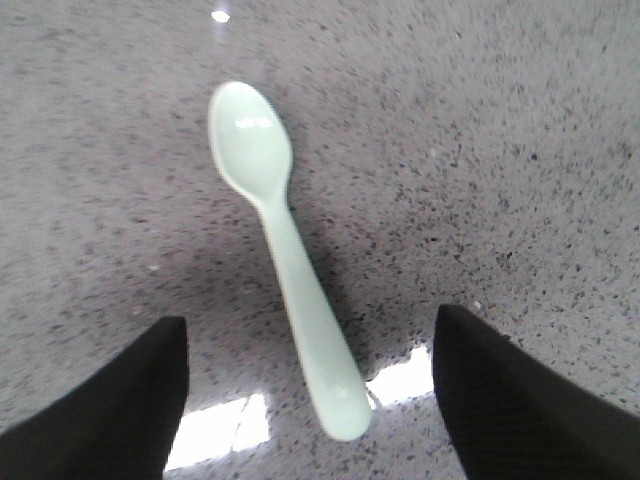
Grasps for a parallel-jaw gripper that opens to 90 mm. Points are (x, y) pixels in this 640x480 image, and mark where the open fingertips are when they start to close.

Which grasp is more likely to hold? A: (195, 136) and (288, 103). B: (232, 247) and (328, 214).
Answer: B

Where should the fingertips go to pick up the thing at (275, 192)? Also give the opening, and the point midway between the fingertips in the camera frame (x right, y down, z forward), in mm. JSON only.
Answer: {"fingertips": [[249, 272], [327, 240]], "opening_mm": 38, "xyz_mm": [-9, 17, 223]}

